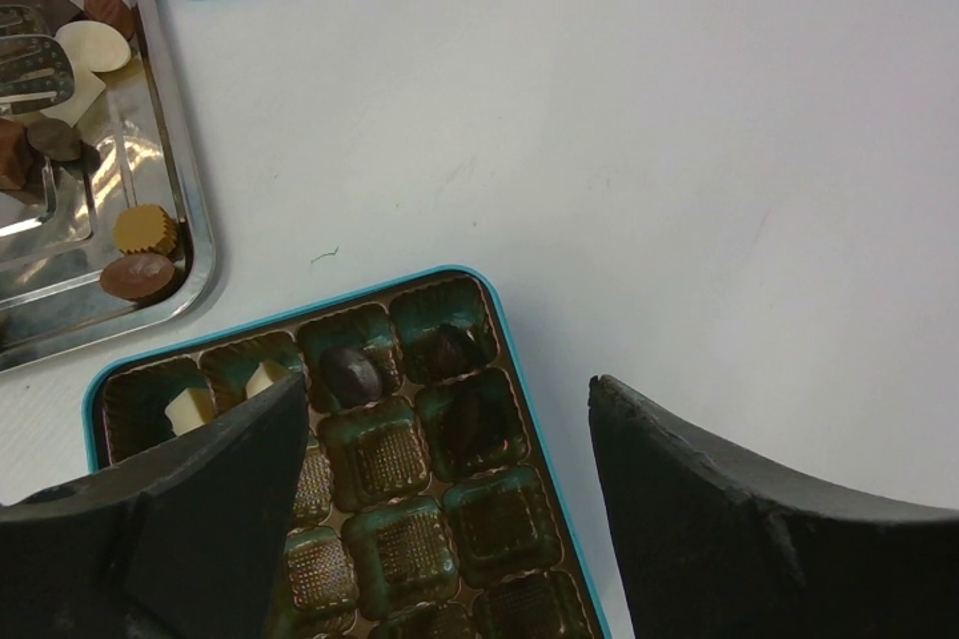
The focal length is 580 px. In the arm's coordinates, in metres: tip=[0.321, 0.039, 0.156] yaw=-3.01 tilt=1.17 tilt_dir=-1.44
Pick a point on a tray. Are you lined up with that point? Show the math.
Tray: pixel (1, 272)
Spot straight below the gripper: (449, 432)
Error right in the image ≈ -0.249 m
Error up in the image ≈ 0.090 m
Image right, in the arm's axes = (cos(yaw), sin(yaw)) = (cos(-3.01), sin(-3.01)) = (-0.991, -0.131)
Image up, in the arm's axes = (-sin(yaw), cos(yaw)) = (0.131, -0.991)
Move = error right × image right + error up × image up = -0.249 × (-0.991, -0.131) + 0.090 × (0.131, -0.991) = (0.259, -0.057) m
Target = tip + move = (0.321, 0.039) + (0.259, -0.057) = (0.580, -0.018) m
Length of the move = √(0.259² + (-0.057)²) = 0.265 m
Lined up (within 0.02 m)? 0.265 ≥ 0.02, so no
